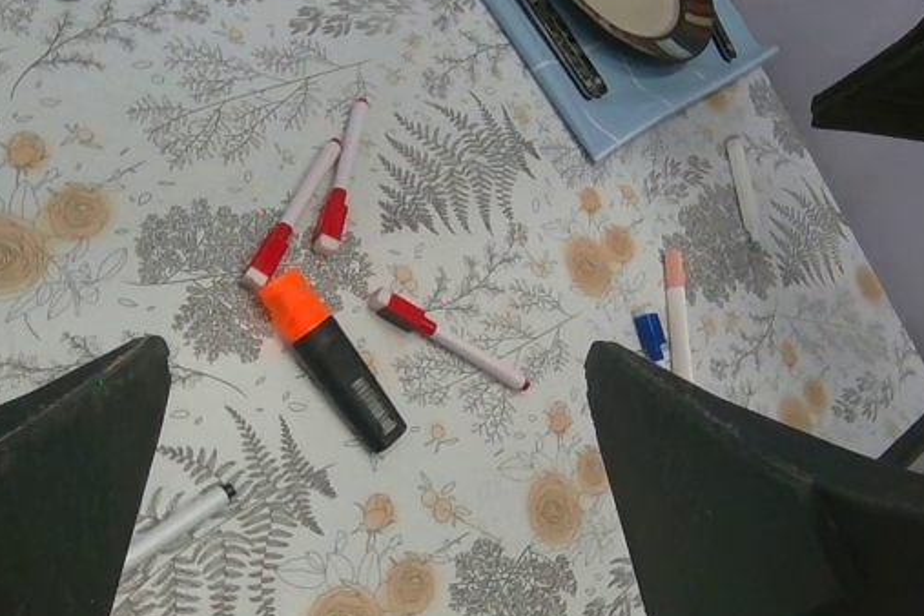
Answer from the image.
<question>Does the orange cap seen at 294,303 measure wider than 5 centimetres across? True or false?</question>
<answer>false</answer>
